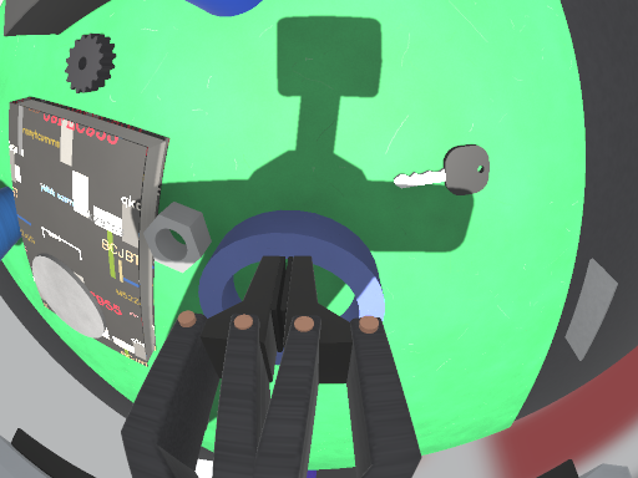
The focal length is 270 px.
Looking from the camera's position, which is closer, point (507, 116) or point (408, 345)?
point (507, 116)

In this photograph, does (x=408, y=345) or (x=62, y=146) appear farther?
(x=408, y=345)

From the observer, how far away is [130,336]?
17.4 cm

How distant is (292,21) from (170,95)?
0.222 feet

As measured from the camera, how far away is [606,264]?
122.0cm

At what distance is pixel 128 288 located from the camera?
0.145m

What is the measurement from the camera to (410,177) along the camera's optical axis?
0.408ft

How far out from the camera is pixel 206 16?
0.089 m

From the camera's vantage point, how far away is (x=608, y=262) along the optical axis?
47.59 inches

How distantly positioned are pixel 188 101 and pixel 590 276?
2244mm

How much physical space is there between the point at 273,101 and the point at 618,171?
6.525 ft

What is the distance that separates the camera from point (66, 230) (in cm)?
12.5

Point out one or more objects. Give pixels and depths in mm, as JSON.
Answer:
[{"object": "coaster", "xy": [67, 296], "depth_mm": 153}, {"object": "key", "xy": [455, 172], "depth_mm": 121}, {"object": "book", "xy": [91, 208], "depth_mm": 117}, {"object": "nut", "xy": [170, 245], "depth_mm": 144}, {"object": "gear", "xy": [95, 66], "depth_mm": 87}]

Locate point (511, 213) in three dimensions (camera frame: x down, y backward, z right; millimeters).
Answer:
(-15, -134, 113)

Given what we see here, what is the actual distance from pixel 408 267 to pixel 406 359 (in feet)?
0.317

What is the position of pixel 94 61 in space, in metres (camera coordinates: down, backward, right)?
(-0.090, -0.085, -0.115)

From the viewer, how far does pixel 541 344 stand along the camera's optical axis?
0.661 feet

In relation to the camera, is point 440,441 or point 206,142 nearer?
point 206,142
